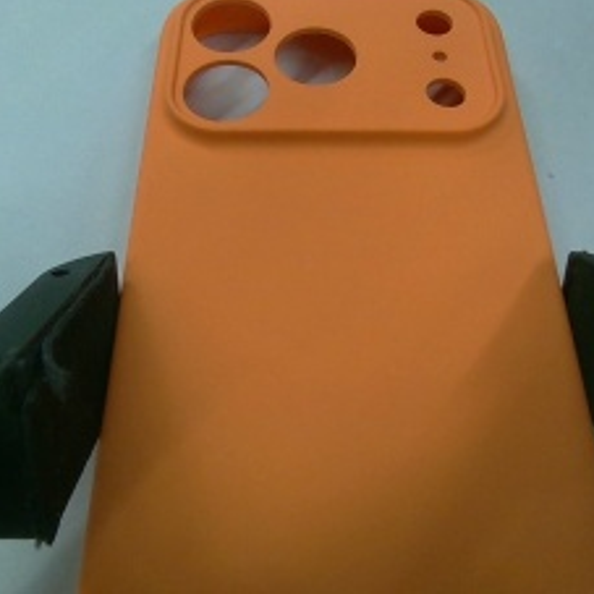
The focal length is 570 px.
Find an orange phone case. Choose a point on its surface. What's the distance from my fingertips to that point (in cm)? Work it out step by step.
Where the fingertips would meet: at (330, 290), depth ≈ 11.2 cm
Orange phone case: at (346, 446), depth ≈ 7.5 cm
Ahead = object depth − fingertip depth = 7.5 − 11.2 = -3.7 cm
Right of the fingertips ≈ -0.1 cm
Down from the fingertips ≈ 2.0 cm
Distance = √(ahead² + right² + down²) = √((-3.7)² + (-0.1)² + 2.0²) = 4.2 cm
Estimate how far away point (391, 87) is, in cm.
10.0
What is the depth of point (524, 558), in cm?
6.9
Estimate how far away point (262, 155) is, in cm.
9.5
